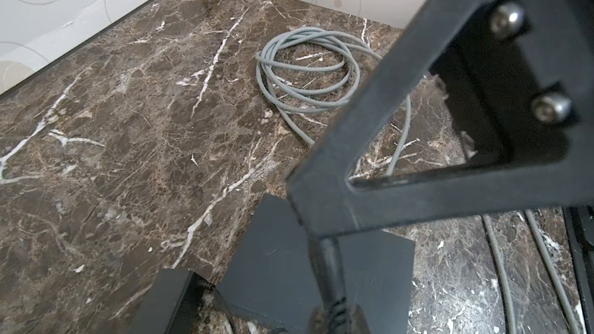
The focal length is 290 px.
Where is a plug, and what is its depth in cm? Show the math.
Pixel: (168, 311)
Opposite edges: (139, 307), (189, 331)
Span in pixels = sqrt((189 - 139)^2 + (331 - 307)^2) = 55 px
True span ≈ 4.2 cm
Distance = focal length * true span / span in pixels = 290 * 4.2 / 55 = 22.1 cm
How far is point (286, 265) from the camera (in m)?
0.254
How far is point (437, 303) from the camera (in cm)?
27.4
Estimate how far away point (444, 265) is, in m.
0.296
